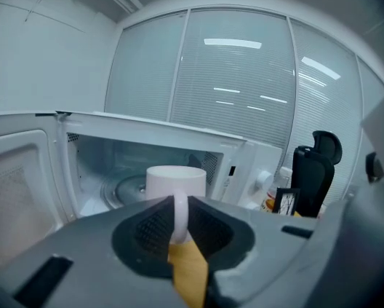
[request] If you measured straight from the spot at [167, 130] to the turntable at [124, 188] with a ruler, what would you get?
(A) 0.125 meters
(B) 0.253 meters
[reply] B
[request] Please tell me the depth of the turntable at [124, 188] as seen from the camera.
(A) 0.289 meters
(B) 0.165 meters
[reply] A
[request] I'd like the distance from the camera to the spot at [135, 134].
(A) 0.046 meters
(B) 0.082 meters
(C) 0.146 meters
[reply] C
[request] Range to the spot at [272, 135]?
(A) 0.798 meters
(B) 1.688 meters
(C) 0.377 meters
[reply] A
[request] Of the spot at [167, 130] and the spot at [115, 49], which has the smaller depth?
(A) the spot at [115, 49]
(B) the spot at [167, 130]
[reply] B
